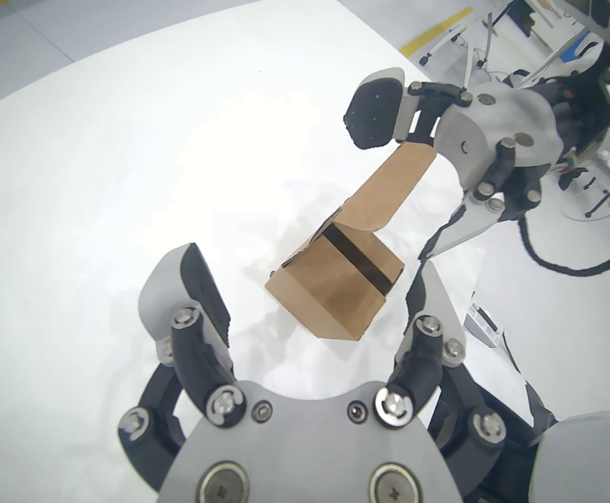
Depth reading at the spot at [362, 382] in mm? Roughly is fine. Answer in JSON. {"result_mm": 240}
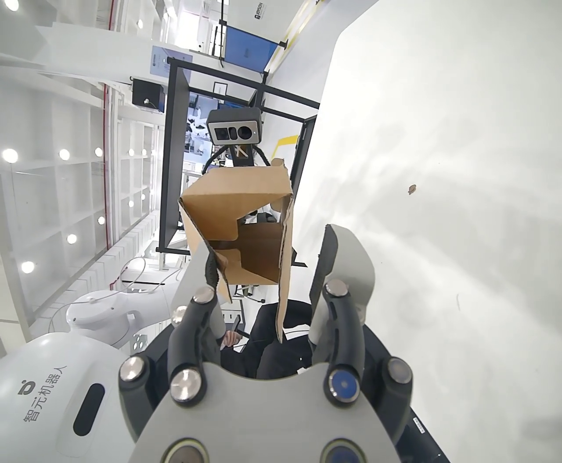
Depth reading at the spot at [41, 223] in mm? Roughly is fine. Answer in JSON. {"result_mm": 3284}
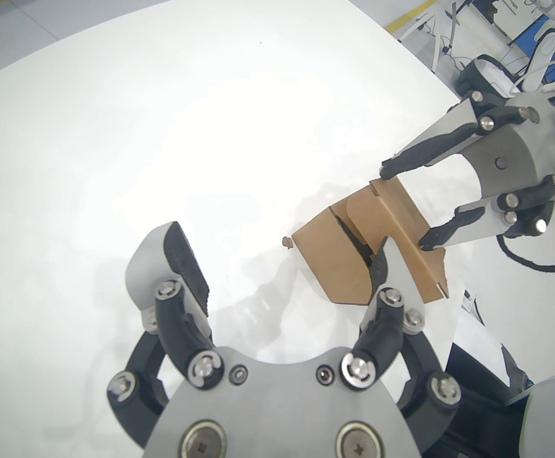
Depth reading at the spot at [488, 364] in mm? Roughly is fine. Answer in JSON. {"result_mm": 559}
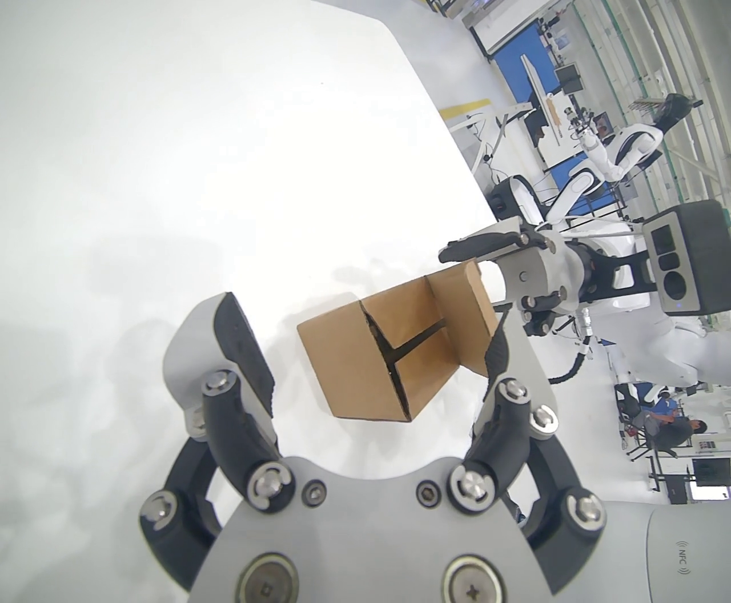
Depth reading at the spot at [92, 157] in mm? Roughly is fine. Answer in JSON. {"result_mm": 151}
